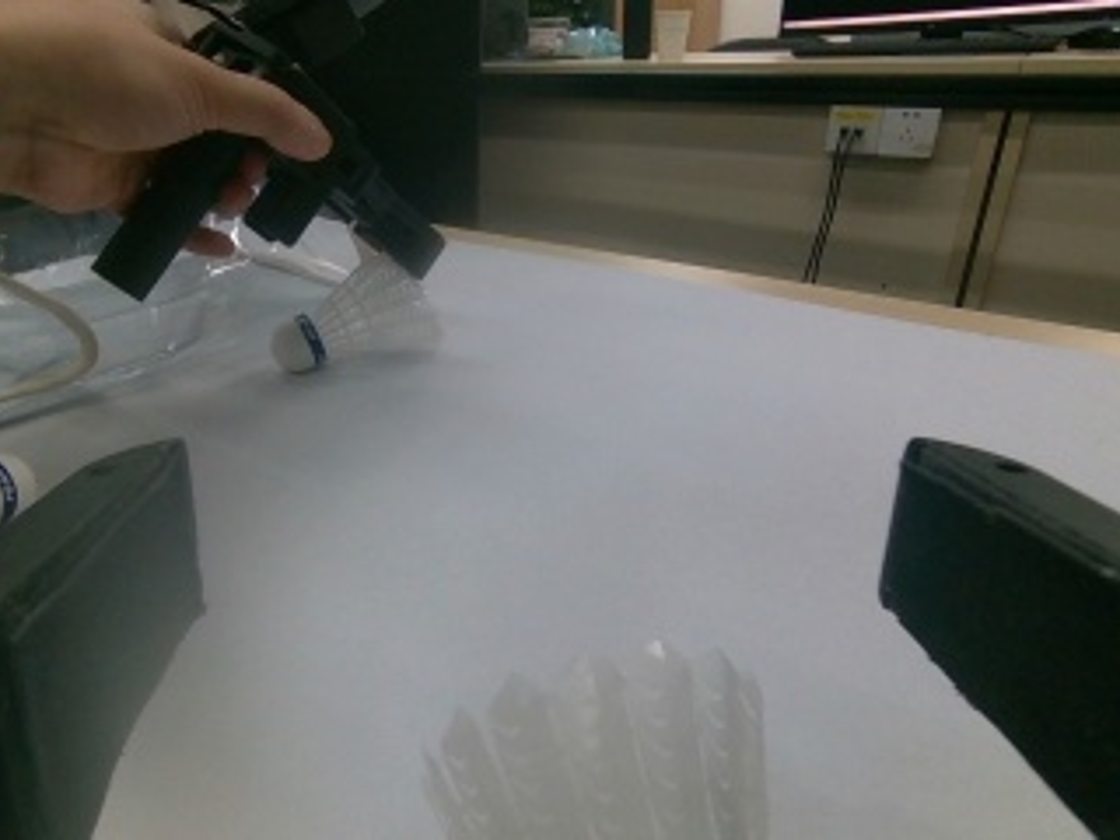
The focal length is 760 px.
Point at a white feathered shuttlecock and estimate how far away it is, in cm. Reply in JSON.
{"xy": [614, 757], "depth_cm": 16.9}
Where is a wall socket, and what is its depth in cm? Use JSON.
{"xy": [897, 131], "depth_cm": 135.9}
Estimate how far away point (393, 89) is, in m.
1.111
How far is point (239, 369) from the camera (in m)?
0.383
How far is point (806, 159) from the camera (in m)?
1.486
